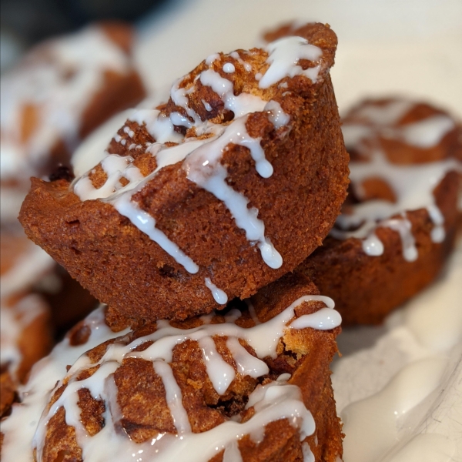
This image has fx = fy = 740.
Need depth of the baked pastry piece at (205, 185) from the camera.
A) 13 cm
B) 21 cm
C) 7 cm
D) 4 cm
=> A
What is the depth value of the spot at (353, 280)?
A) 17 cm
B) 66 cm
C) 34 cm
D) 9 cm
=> A
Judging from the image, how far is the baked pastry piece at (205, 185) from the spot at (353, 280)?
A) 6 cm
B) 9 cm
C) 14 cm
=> A
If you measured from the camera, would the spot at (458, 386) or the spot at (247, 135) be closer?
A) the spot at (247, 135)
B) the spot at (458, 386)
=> A
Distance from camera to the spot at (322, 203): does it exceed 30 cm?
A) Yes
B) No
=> B
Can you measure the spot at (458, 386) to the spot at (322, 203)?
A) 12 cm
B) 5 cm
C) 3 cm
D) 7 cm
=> B
